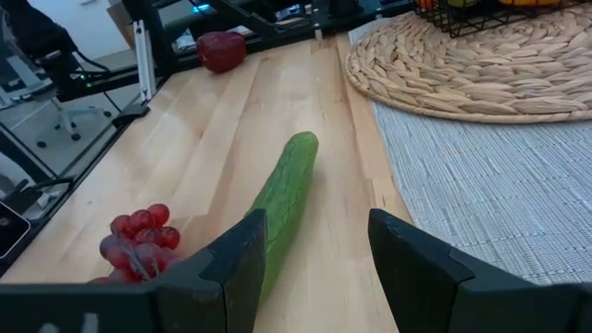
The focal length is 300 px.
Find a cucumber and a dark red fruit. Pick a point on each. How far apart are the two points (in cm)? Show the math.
Cucumber: at (280, 199), depth ≈ 21.1 cm
Dark red fruit: at (142, 222), depth ≈ 21.6 cm
Gap across the image ≈ 10.1 cm
Depth gap = 21.6 - 21.1 = 0.5 cm
Straight-line distance = √(gap across the image² + depth gap²) = √(10.1² + 0.5²) = 10.1 cm
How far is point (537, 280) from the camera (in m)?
0.156
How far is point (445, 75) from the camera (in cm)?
31.4
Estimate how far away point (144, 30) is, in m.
0.551
